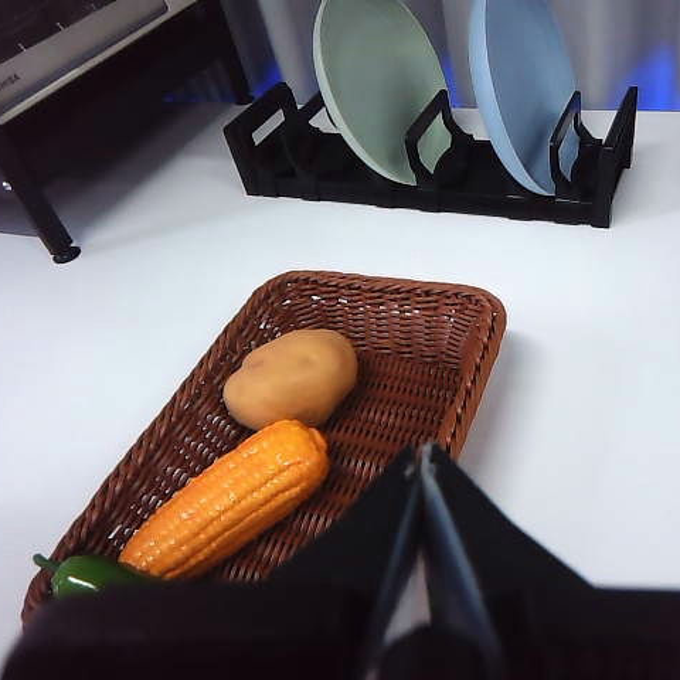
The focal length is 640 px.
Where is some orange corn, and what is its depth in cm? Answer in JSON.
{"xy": [228, 496], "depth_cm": 35.9}
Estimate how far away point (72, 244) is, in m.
0.70
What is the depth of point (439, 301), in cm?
45.4
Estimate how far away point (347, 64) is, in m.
0.61
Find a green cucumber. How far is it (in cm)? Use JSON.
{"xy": [89, 574], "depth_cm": 32.5}
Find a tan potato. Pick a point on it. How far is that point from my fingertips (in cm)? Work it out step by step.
Where the fingertips would meet: pixel (421, 461), depth ≈ 13.4 cm
Tan potato: pixel (293, 377), depth ≈ 40.1 cm
Ahead = object depth - fingertip depth = 40.1 - 13.4 = 26.7 cm
Right of the fingertips ≈ -8.0 cm
Down from the fingertips ≈ -0.1 cm
Straight-line distance = √(ahead² + right² + down²) = √(26.7² + (-8.0)² + (-0.1)²) = 27.9 cm
